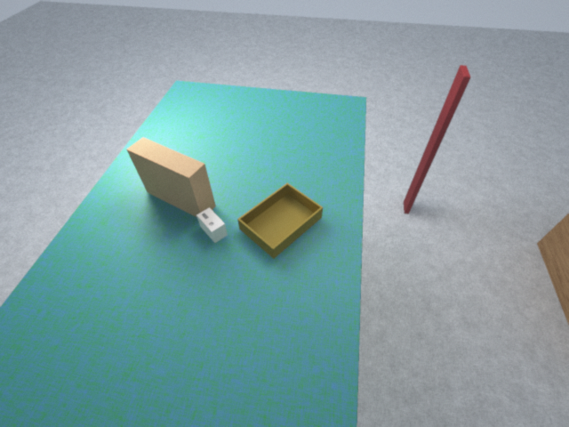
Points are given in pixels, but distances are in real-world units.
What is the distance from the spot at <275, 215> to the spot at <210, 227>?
approx. 21.6 cm
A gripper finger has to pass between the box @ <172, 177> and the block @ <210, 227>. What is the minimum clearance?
approx. 1.7 cm
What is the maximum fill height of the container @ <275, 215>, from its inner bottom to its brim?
approx. 4.7 cm
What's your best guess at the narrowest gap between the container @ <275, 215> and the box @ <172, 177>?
approx. 12.5 cm
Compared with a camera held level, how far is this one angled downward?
approx. 50 deg
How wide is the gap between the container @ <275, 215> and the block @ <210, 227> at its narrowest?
approx. 4.2 cm
